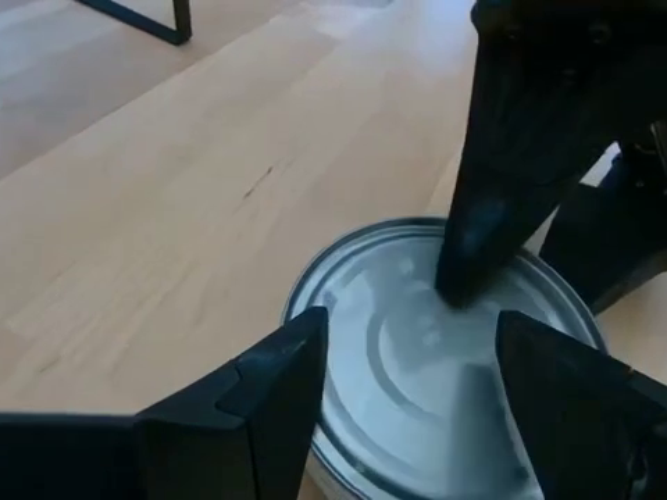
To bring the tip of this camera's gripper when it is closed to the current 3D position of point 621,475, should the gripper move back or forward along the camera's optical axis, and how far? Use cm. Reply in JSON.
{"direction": "back", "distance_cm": 5.1}

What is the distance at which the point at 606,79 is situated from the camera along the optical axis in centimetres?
11.0

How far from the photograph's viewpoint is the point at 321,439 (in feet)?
0.338

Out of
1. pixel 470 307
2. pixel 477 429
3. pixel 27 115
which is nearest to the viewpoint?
pixel 477 429

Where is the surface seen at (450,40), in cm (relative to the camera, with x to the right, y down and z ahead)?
(7.6, -13.4, 28.5)

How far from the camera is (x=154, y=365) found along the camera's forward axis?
0.420 feet

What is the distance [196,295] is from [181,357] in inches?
0.88

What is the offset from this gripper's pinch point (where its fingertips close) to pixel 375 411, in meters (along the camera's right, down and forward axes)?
(-0.006, 0.020, 0.002)

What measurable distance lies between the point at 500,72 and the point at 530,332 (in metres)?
0.078

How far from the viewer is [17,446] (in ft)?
0.117

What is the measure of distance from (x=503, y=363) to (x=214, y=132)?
154 mm

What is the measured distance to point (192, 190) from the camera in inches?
6.88

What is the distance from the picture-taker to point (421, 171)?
20.3 cm

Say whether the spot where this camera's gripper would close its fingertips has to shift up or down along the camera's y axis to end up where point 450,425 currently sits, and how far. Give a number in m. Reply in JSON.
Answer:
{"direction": "down", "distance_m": 0.024}

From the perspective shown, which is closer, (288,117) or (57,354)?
(57,354)

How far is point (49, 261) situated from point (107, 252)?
16 mm

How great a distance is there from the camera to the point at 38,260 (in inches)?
5.63

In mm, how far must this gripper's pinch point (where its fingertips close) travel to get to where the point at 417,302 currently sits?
23

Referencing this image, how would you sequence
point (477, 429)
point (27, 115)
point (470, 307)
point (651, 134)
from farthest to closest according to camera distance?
point (27, 115) > point (651, 134) > point (470, 307) > point (477, 429)

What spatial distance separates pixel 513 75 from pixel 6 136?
0.181m

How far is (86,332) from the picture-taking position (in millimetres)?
130

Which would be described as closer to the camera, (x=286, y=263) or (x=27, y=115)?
(x=286, y=263)

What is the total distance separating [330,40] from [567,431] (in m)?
0.244

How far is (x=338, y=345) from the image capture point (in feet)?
0.390

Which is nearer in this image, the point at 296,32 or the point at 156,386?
the point at 156,386

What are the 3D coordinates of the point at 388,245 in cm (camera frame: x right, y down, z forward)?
(1.7, -0.1, 13.8)

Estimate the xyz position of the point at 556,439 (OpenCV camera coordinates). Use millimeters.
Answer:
(38, 32, 73)
